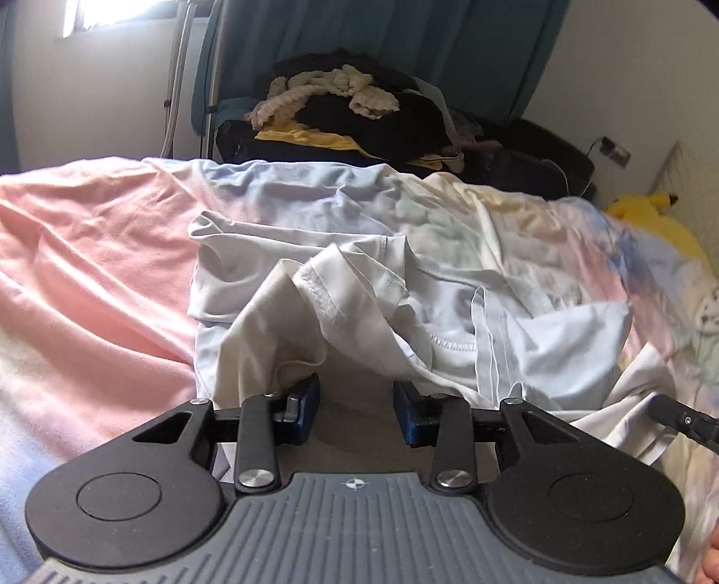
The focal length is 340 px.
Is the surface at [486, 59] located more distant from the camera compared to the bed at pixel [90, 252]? yep
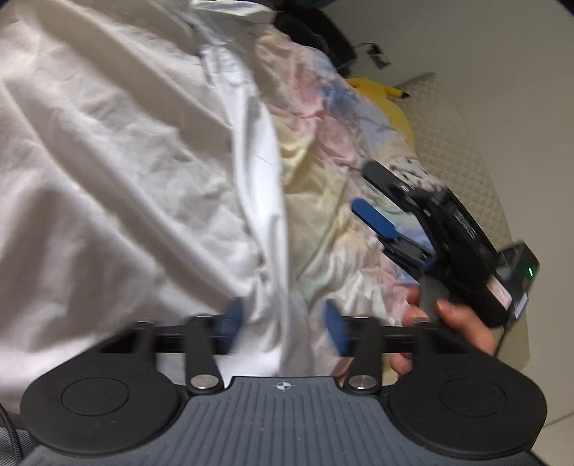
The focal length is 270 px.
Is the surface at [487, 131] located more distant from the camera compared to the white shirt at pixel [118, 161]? yep
